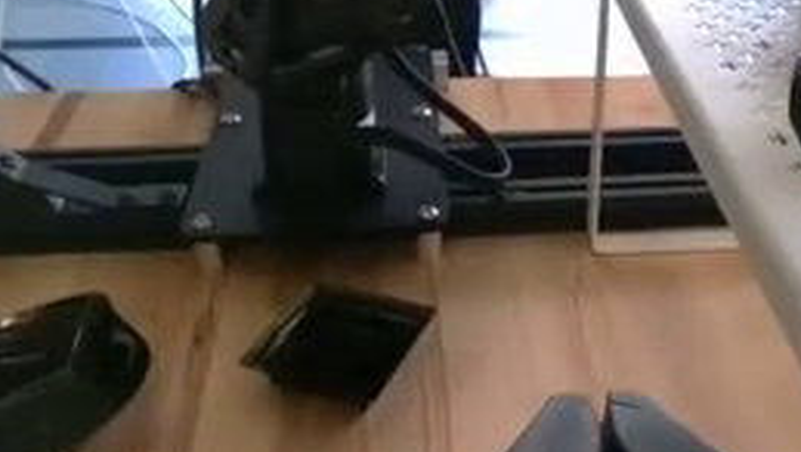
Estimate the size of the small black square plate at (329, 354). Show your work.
Actual size ≈ 6.0 cm
Opposite edges: (271, 328), (404, 358)
Size in the image = √((404 - 271)² + (358 - 328)²) = 136 px
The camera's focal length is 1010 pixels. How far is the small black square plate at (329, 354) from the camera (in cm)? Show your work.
Distance = focal length × actual size / size in the image = 1010 × 6.0 / 136 = 44.6 cm
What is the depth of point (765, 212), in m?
0.242
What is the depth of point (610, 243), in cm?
50.3
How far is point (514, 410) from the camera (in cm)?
40.5
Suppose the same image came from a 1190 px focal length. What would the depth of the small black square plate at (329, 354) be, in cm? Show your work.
Distance = focal length × actual size / size in the image = 1190 × 6.0 / 136 = 52.5 cm
